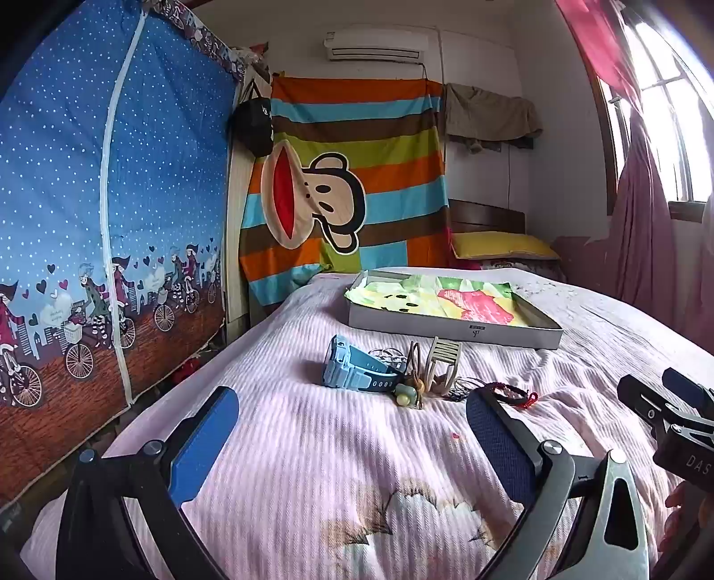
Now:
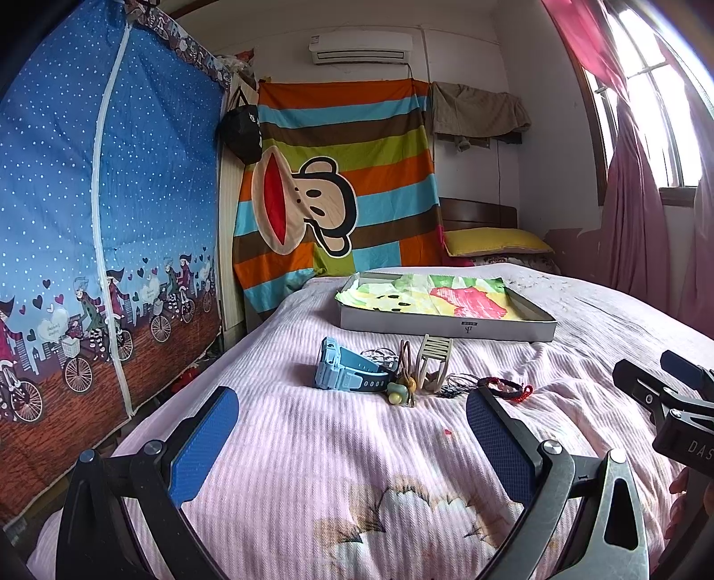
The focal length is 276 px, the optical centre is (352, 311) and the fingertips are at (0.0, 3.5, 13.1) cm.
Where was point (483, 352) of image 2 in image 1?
[489, 357]
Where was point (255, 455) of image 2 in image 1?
[262, 454]
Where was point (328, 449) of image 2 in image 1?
[337, 450]
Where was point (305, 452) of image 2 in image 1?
[313, 451]
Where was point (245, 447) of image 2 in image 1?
[252, 445]
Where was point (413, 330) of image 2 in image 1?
[421, 332]
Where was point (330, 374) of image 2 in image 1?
[339, 373]
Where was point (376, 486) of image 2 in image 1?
[384, 487]
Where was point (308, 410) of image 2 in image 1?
[316, 409]
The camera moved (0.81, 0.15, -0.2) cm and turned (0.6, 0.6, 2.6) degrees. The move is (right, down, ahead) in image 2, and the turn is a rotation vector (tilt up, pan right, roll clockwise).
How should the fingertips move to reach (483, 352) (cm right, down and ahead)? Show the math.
Same point in image 1: (489, 357)
Lens distortion: too large to triangulate
Estimated depth ≈ 33.3 cm
Right of the camera ≈ 17.3 cm
Down from the camera ≈ 5.5 cm
Offset = (right, down, depth) - fingertips = (17.3, 5.5, 33.3) - (0.0, 3.5, 13.1) = (17.3, 2.0, 20.2) cm
Would closing now pinch that exact spot? no
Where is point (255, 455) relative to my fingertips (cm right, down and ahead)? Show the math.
Same point in image 1: (262, 454)
Lens distortion: too large to triangulate
Estimated depth ≈ 15.2 cm
Right of the camera ≈ -6.3 cm
Down from the camera ≈ 9.3 cm
Offset = (right, down, depth) - fingertips = (-6.3, 9.3, 15.2) - (0.0, 3.5, 13.1) = (-6.3, 5.8, 2.1) cm
Would closing now pinch that exact spot? no
